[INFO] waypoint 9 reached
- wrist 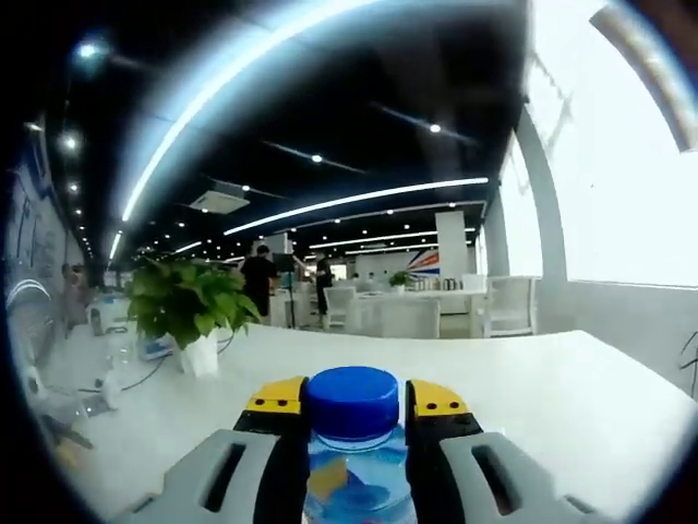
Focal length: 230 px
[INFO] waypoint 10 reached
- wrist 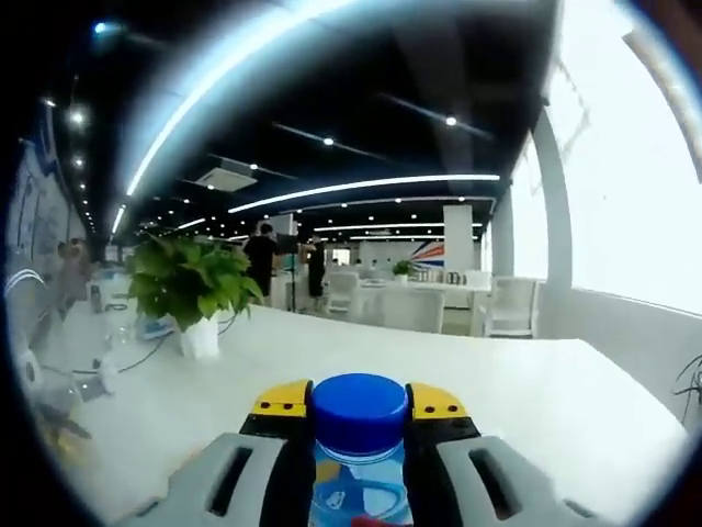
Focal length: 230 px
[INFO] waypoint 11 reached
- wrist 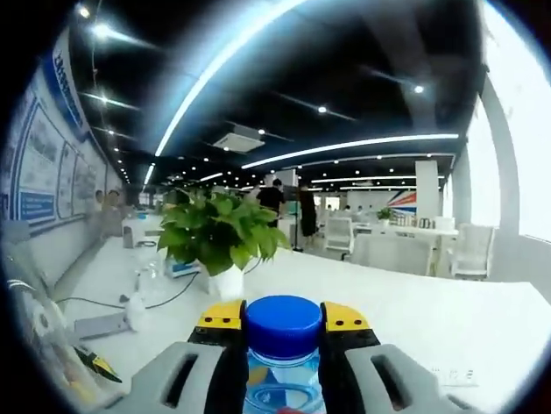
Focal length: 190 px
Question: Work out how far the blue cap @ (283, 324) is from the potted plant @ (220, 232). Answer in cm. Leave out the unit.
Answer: 39.0

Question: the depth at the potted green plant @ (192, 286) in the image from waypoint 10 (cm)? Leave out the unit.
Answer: 42.3

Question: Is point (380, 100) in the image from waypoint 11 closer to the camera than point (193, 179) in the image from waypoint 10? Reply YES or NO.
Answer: YES

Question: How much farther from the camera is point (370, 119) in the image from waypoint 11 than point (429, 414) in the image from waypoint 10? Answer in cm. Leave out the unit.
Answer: 271.6

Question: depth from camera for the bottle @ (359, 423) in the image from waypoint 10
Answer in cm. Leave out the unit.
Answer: 7.3

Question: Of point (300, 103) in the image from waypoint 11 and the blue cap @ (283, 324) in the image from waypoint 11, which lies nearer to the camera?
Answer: blue cap @ (283, 324) in the image from waypoint 11

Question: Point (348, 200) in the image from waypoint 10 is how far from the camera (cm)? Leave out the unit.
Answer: 465.4

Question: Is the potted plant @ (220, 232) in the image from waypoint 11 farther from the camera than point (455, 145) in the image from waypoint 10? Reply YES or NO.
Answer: NO

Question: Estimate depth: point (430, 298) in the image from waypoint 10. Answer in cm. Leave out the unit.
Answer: 98.3

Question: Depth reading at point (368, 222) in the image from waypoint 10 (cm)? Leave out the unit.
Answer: 490.8

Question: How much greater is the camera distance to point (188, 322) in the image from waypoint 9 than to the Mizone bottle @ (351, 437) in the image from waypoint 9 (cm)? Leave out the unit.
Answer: 34.3

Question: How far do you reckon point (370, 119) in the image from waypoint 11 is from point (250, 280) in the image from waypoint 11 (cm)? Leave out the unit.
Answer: 338.0

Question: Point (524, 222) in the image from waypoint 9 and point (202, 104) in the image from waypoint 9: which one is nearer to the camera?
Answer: point (202, 104) in the image from waypoint 9

